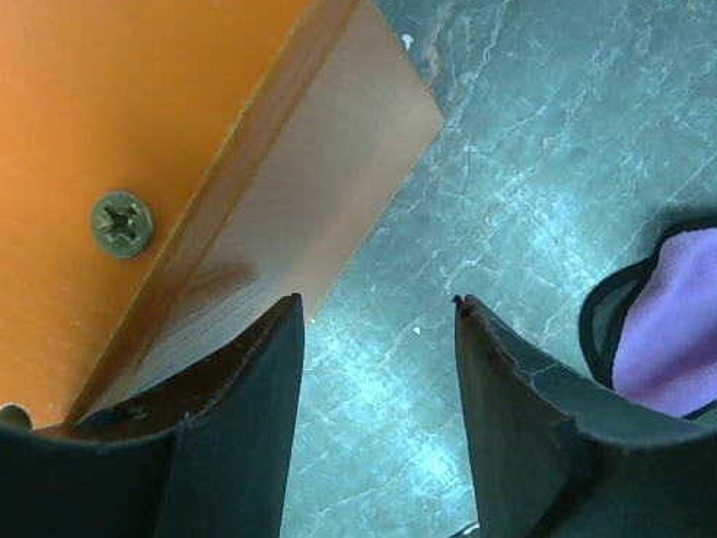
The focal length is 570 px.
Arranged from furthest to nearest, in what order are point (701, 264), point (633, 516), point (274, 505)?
point (701, 264), point (274, 505), point (633, 516)

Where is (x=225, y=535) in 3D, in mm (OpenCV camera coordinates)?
(-18, 37, 80)

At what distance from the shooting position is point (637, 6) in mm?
351

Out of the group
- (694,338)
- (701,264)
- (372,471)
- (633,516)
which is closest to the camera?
(633,516)

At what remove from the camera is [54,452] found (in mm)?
43

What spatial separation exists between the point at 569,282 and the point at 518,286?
0.117 ft

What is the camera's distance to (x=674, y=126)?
36.3cm

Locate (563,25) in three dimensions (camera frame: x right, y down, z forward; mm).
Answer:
(135, -160, 361)

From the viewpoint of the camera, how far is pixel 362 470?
17.91 inches

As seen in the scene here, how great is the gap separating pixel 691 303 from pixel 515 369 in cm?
33.1

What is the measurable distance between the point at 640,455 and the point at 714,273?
37.2 centimetres

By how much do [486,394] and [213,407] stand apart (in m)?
0.05

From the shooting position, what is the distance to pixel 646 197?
1.231 feet

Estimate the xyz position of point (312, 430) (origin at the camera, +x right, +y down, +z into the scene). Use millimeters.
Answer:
(-36, 127, 455)

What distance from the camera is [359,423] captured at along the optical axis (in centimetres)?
44.7

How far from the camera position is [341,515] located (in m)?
0.47

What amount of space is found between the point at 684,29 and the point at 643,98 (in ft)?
0.16

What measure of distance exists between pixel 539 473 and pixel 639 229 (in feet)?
1.17

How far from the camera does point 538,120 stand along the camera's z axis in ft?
1.24

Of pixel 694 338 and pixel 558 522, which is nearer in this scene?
pixel 558 522

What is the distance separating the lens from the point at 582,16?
35.8 centimetres

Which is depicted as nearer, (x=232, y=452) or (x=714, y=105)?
(x=232, y=452)

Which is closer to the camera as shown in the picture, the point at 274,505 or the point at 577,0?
the point at 274,505
